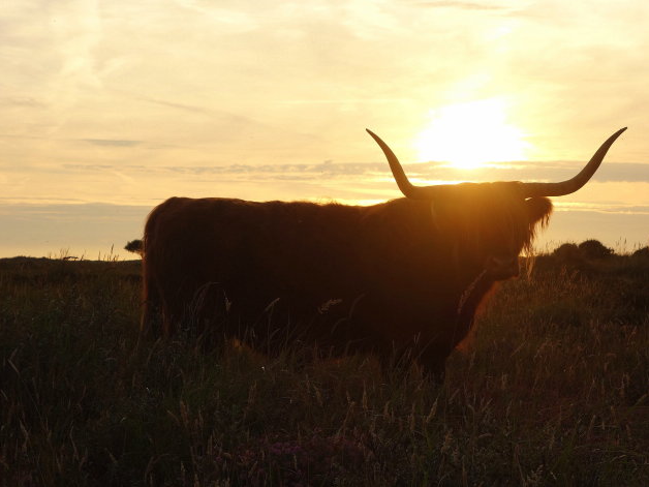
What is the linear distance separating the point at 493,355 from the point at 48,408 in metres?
3.68

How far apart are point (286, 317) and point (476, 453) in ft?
7.94

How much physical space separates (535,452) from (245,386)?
4.52ft

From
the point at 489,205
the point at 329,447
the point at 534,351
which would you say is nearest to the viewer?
the point at 329,447

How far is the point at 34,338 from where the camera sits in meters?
3.79

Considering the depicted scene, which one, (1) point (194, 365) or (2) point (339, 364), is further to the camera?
(2) point (339, 364)

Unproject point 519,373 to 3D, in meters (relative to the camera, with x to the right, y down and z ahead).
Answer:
(1.46, 0.97, 5.44)

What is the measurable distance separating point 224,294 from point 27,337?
1.42 meters

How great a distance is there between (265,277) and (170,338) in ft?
2.49

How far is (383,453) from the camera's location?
2.84 m

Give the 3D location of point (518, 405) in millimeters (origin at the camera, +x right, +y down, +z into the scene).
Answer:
(1121, 938, 4207)

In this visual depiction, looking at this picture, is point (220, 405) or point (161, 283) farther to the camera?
point (161, 283)

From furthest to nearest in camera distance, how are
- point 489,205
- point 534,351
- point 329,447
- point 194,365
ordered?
point 534,351
point 489,205
point 194,365
point 329,447

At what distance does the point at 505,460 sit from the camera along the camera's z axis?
2.86 meters

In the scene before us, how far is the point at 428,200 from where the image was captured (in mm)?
5203

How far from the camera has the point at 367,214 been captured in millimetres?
5336

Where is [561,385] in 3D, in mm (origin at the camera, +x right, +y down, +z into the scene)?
(1772, 1058, 5434)

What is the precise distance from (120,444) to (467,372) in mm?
3050

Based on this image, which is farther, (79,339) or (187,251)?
(187,251)

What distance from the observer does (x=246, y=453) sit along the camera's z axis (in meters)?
2.73

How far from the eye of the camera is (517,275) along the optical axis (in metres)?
4.95

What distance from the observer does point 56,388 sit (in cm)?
344

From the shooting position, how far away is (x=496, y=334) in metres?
7.12
